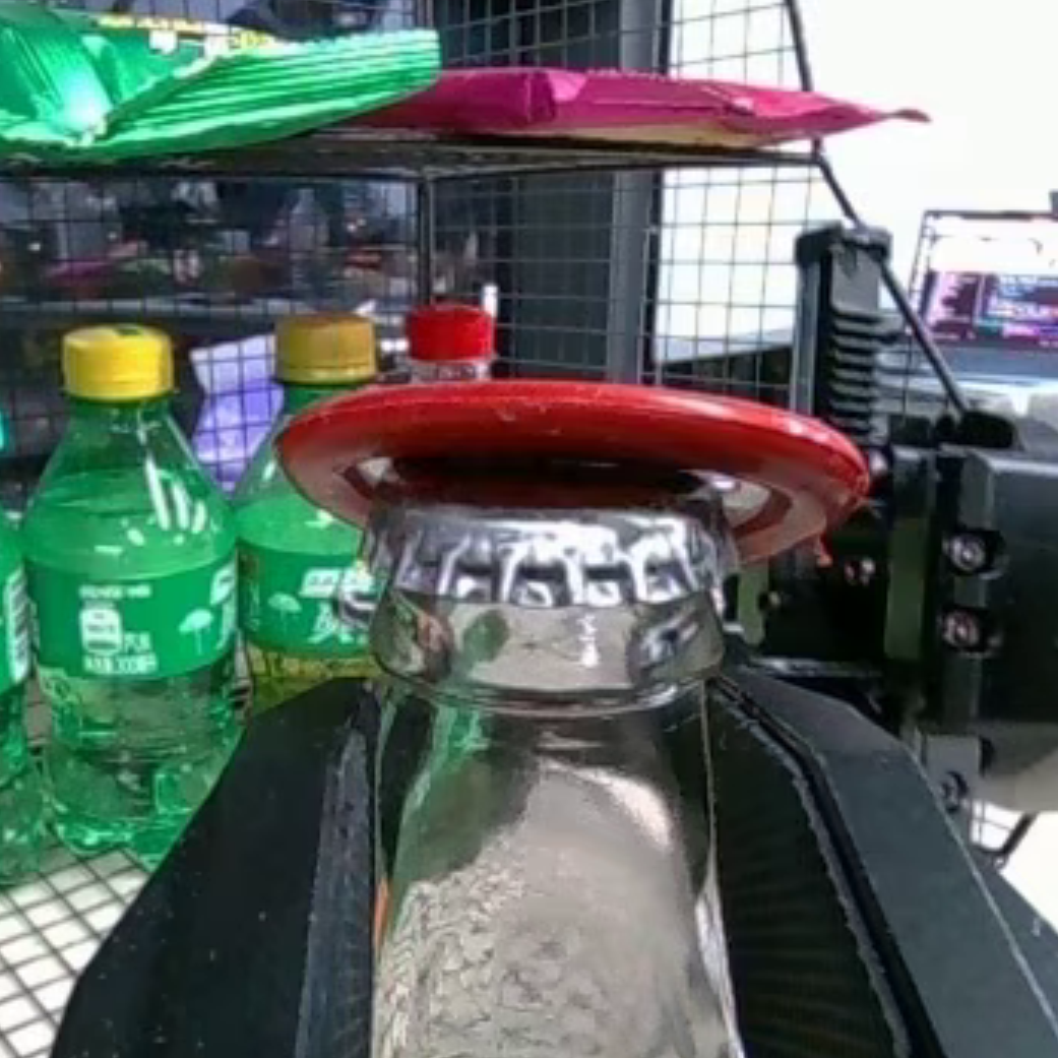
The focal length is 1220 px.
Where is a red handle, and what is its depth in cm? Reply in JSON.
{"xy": [568, 422], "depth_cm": 8.7}
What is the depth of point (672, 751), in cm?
9.6
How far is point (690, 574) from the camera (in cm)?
9.2
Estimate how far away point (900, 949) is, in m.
0.07
